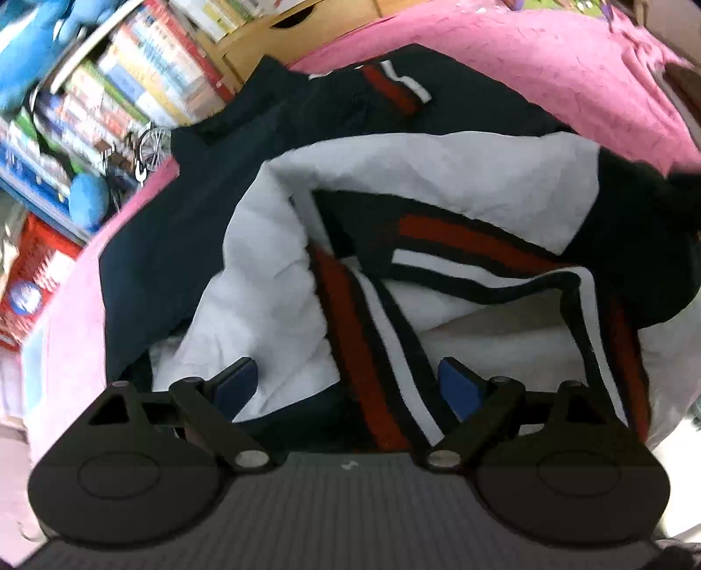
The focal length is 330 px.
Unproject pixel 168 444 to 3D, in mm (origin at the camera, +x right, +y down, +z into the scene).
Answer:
(-39, 34, 56)

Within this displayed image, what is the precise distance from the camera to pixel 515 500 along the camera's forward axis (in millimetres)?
43

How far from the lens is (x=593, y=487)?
0.040 m

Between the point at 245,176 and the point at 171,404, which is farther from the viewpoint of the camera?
the point at 245,176

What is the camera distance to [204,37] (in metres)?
0.302

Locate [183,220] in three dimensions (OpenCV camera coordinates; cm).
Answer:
(-15.2, -5.9, 26.2)

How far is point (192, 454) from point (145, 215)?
1.061 feet

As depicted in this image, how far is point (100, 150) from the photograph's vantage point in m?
0.330

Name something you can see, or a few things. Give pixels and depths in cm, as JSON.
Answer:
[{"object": "navy jacket", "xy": [175, 228], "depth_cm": 26.3}, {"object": "pink blanket", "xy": [548, 75], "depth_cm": 22.9}, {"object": "bookshelf", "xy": [110, 88], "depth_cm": 28.5}]

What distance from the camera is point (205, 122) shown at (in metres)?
0.314

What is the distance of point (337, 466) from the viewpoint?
57 millimetres

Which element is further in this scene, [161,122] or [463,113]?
[161,122]

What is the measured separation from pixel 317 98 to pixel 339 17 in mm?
218

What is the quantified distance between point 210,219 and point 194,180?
65 millimetres

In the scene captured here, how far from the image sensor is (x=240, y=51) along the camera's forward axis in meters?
0.324

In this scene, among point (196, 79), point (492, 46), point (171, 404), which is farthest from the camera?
point (196, 79)

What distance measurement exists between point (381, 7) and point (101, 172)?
46.2cm

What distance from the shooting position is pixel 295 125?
25.3cm
